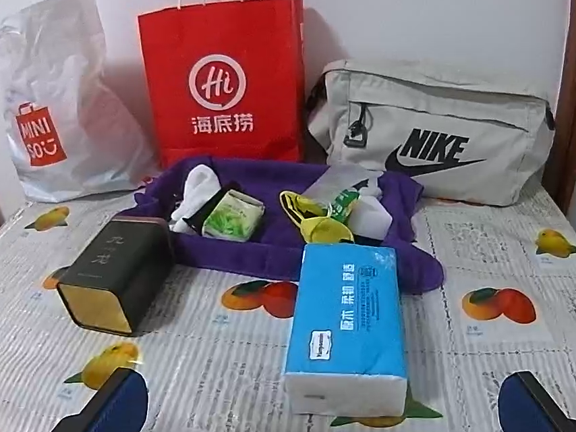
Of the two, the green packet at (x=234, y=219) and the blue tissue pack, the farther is the green packet.
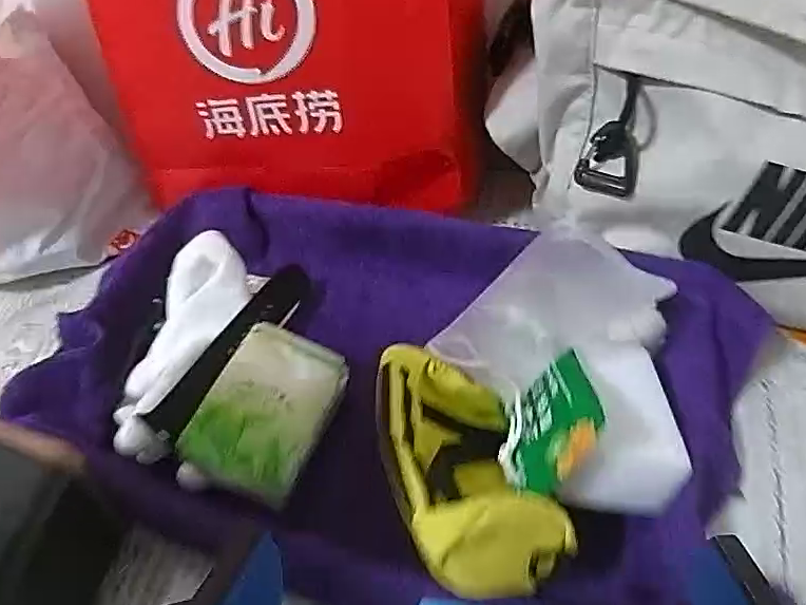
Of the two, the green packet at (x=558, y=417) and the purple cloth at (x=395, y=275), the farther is the purple cloth.
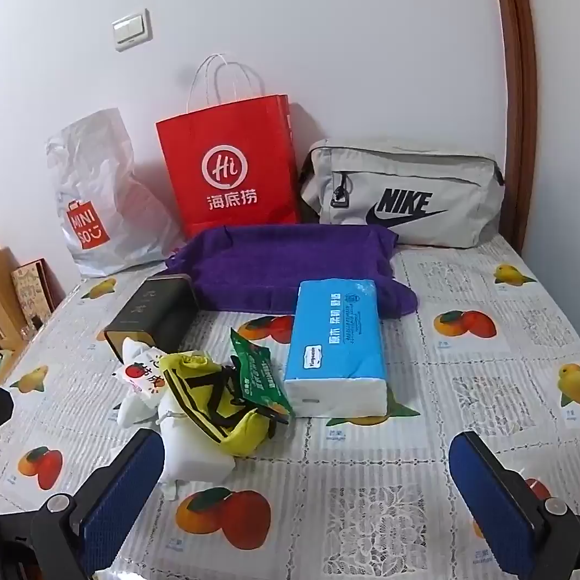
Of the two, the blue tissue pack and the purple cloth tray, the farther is the purple cloth tray.
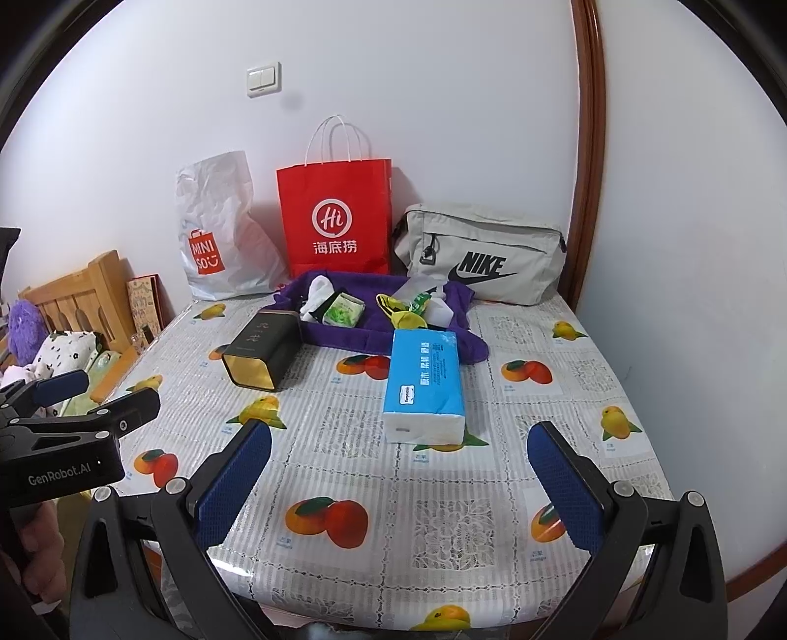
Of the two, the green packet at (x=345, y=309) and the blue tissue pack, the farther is the green packet.
